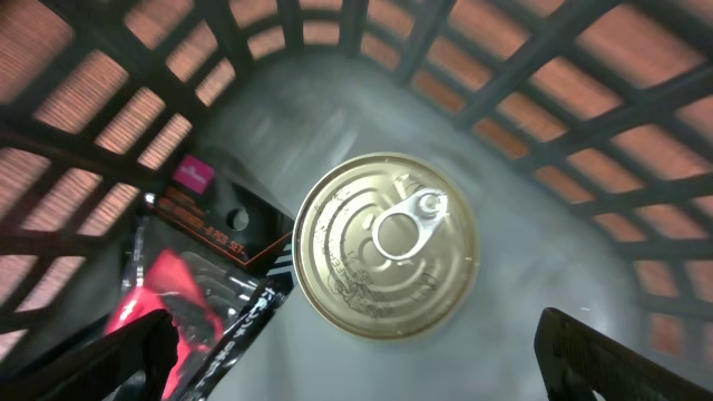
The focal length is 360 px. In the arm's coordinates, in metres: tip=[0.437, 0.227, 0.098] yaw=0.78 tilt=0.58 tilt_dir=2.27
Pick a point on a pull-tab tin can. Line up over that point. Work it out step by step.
Pull-tab tin can: pixel (384, 243)
Going straight down, the gripper lands at: (345, 291)
Error right in the image ~ 0.019 m
Error up in the image ~ 0.022 m
Image right, in the arm's axes = (cos(yaw), sin(yaw)) = (cos(0.78), sin(0.78)) = (0.711, 0.703)
Image up, in the arm's axes = (-sin(yaw), cos(yaw)) = (-0.703, 0.711)
Move = error right * image right + error up * image up = 0.019 * (0.711, 0.703) + 0.022 * (-0.703, 0.711) = (-0.002, 0.029) m
Target = tip + move = (0.437, 0.227) + (-0.002, 0.029) = (0.435, 0.256) m
Distance to move = sqrt((-0.002)**2 + 0.029**2) = 0.029 m
Lined up already (within 0.02 m)? 0.029 >= 0.02, so no
